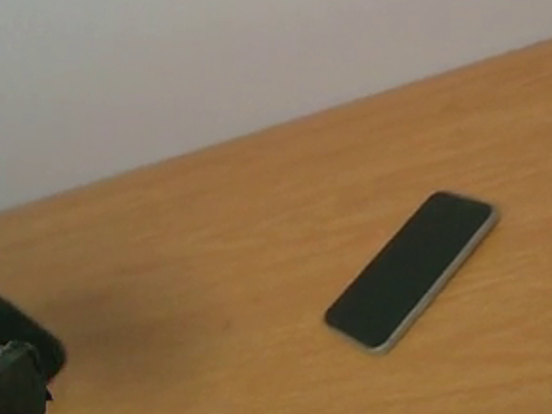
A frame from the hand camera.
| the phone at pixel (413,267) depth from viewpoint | 564 millimetres |
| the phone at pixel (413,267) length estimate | 142 millimetres |
